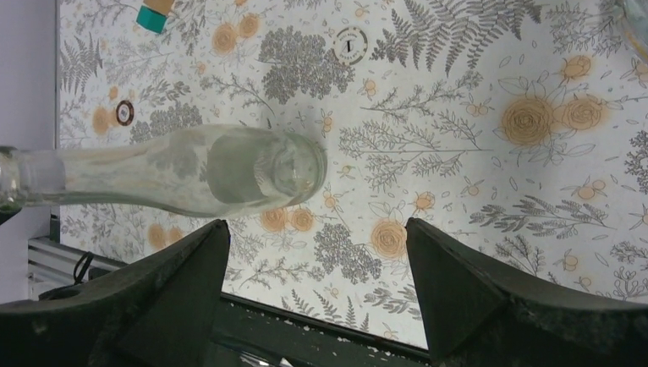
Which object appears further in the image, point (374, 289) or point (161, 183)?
point (374, 289)

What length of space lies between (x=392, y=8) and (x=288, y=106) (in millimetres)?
156

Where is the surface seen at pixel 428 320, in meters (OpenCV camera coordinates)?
(0.035, 0.046, 0.121)

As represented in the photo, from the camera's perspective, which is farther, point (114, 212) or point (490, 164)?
point (114, 212)

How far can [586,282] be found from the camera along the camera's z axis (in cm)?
31.3

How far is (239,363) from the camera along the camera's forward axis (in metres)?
0.483

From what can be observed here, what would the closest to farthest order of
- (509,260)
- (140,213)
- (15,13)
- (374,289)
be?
1. (509,260)
2. (374,289)
3. (140,213)
4. (15,13)

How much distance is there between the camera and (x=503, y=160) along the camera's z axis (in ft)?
1.102

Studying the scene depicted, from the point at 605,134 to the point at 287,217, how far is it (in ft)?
1.052

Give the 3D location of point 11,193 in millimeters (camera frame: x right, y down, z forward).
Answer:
(-146, 5, 167)

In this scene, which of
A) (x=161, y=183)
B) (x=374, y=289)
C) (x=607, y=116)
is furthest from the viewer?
(x=374, y=289)

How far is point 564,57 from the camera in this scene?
311 mm

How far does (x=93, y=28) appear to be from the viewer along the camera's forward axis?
0.586 meters

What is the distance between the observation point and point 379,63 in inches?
15.03

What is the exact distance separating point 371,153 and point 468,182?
0.330 feet

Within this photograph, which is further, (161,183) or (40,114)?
(40,114)

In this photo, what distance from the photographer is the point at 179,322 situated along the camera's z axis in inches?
3.85

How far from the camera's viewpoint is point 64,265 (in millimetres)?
657

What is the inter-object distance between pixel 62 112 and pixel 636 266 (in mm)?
819

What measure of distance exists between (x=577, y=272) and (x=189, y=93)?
1.603ft

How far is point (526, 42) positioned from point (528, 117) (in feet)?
0.218

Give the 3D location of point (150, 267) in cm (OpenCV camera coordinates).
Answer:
(-4.4, 2.2, 9.3)

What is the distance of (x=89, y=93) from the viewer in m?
0.600
